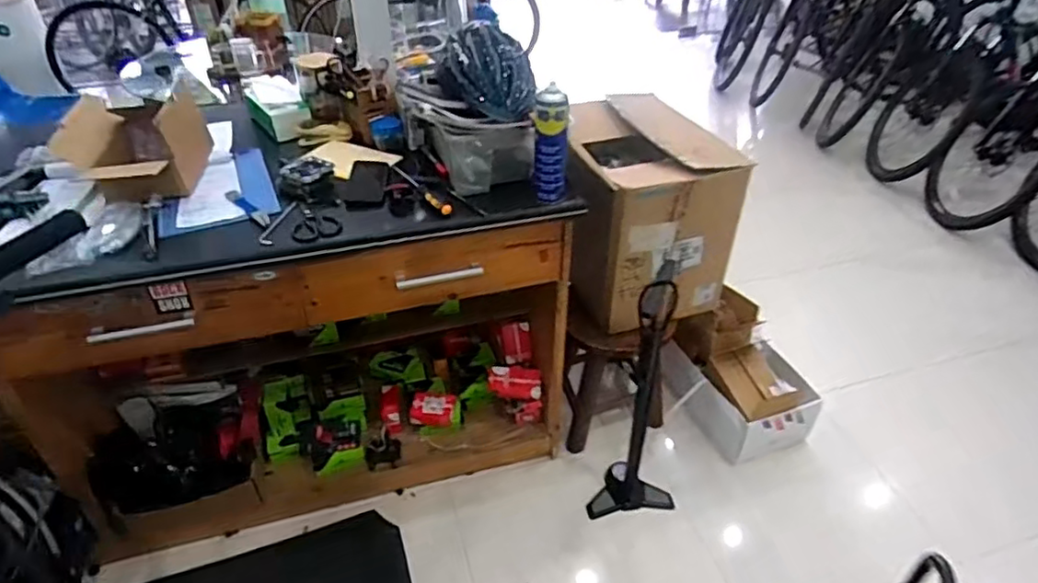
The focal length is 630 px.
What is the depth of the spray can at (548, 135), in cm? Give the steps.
Opposite edges: (551, 82), (551, 203)
Actual span ≈ 23.7 cm
Span in pixels = 203 - 82 = 121 px
Distance from the camera = focal length × actual span / span in pixels = 630 × 23.7 / 121 = 123.4 cm
